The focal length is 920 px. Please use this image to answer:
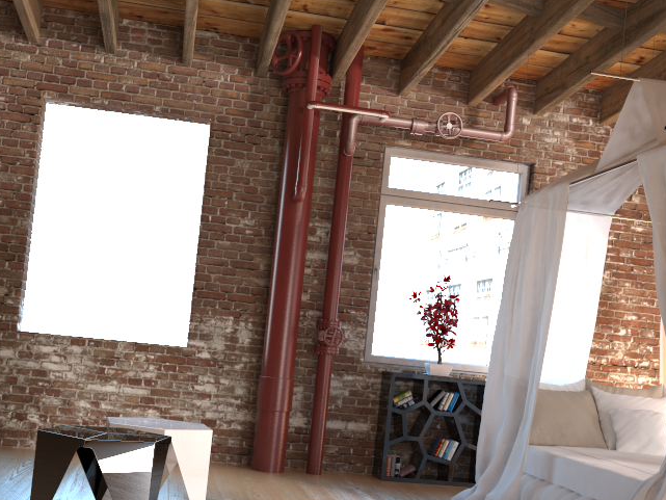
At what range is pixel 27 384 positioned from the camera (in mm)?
6872

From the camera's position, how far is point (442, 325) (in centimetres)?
741

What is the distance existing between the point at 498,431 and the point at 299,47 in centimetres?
319

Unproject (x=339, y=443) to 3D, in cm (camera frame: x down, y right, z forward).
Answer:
(155, 6, 726)

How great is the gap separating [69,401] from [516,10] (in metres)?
4.29

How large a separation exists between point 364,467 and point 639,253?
2.97m

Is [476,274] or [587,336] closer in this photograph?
[587,336]

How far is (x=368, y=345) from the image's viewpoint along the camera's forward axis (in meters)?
7.45

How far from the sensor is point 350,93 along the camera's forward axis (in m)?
7.28

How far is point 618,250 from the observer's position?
7845 millimetres

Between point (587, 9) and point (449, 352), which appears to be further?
point (449, 352)

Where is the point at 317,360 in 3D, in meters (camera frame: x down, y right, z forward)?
(0.86, -0.12, 7.10)

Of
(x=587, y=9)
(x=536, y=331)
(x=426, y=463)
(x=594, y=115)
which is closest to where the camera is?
(x=536, y=331)

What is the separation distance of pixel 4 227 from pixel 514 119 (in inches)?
159

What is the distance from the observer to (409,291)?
7.57m

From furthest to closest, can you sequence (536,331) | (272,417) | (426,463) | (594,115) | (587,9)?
1. (594,115)
2. (426,463)
3. (272,417)
4. (587,9)
5. (536,331)

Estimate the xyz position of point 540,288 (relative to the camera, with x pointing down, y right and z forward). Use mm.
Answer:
(247, 1318, 5836)

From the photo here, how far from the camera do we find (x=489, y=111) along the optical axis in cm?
775

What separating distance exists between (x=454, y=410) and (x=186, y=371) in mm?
2133

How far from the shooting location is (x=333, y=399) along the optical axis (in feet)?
23.9

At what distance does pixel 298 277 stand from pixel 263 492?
5.91ft

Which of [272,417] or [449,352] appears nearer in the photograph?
[272,417]

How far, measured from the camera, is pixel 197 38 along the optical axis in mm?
7353
